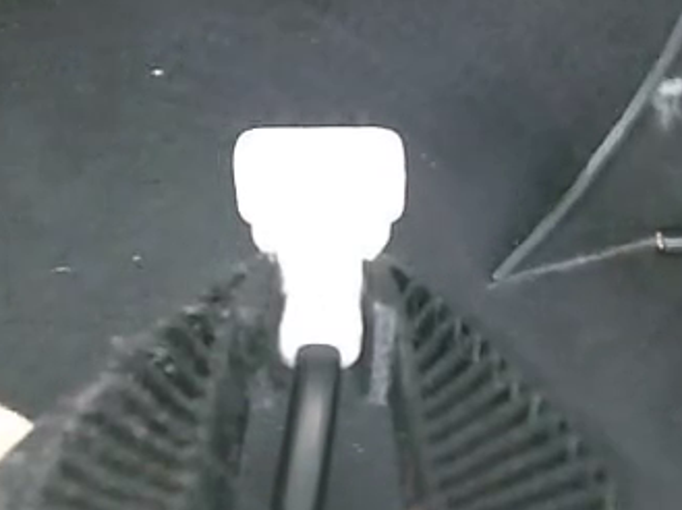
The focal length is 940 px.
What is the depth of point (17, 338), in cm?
21.0
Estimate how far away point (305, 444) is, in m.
0.113
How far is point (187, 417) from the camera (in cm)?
9.8
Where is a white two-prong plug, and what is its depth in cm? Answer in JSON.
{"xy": [320, 210], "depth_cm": 13.1}
